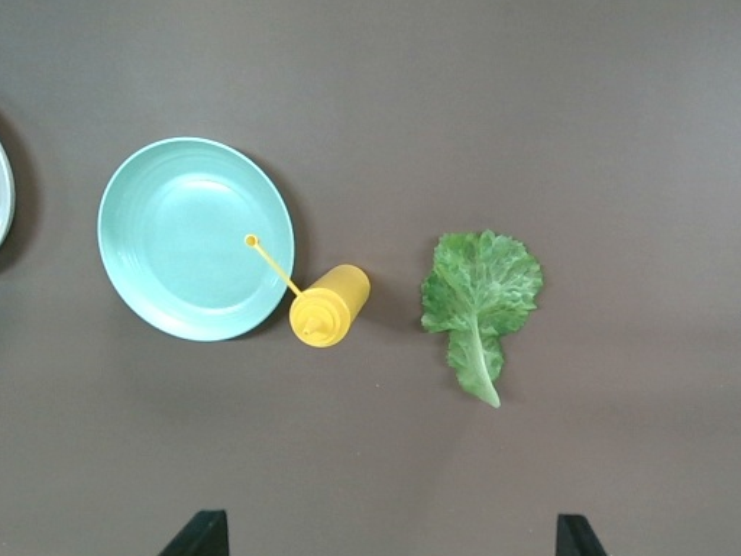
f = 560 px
If I want the fingers aimed exactly at the green lettuce leaf, how do I shift them without going forward?
6.3 cm right, then 5.6 cm up
Is the gripper going to be short of the green lettuce leaf even after moving 74 cm in the direction it points?
No
